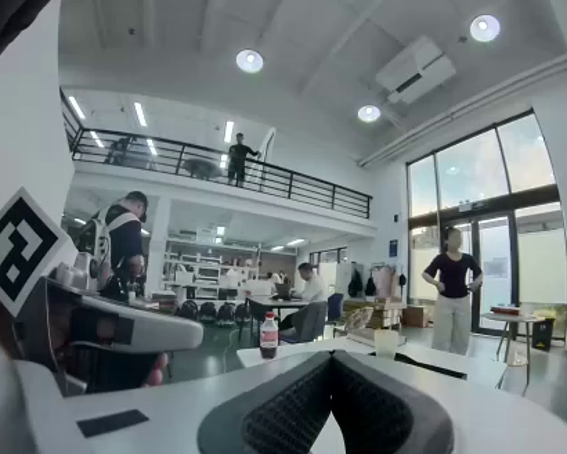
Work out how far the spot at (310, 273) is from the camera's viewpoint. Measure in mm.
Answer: 2802 millimeters
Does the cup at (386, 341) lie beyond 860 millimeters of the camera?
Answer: no
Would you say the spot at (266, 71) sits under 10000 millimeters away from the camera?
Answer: yes
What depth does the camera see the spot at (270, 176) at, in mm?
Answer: 4985 millimeters
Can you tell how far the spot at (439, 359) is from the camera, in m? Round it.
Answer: 0.54 meters
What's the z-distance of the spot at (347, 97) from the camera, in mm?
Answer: 4637 millimeters
